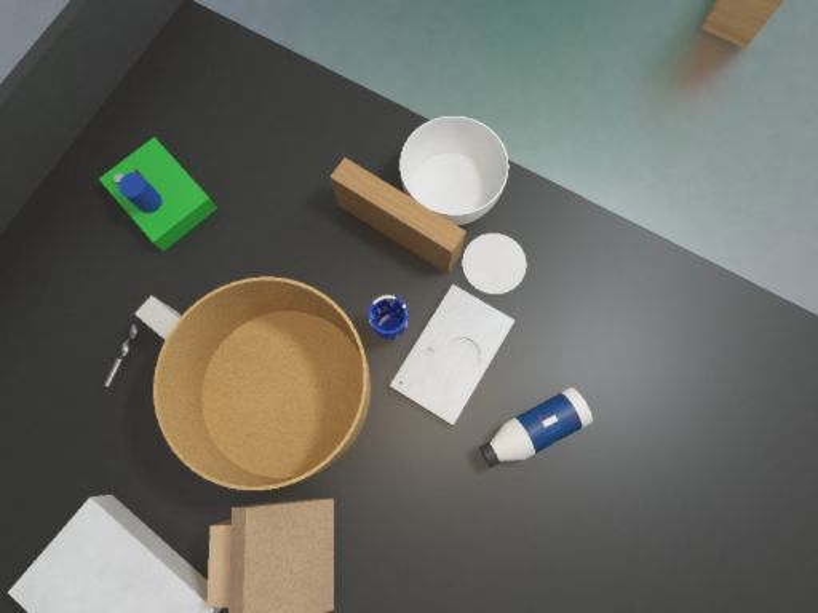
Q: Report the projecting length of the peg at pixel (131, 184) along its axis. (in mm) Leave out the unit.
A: 54
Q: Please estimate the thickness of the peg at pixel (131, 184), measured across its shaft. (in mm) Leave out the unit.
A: 35
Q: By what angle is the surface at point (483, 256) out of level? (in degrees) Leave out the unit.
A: 0
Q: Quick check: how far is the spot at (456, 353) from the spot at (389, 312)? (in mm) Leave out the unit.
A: 106
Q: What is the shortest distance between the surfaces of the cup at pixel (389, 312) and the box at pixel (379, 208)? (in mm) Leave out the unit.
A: 83
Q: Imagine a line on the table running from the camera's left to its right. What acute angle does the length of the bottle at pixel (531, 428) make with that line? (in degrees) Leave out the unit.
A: 28
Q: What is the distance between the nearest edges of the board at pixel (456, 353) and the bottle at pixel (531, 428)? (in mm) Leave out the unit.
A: 43
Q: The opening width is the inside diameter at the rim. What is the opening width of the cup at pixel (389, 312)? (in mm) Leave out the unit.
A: 42
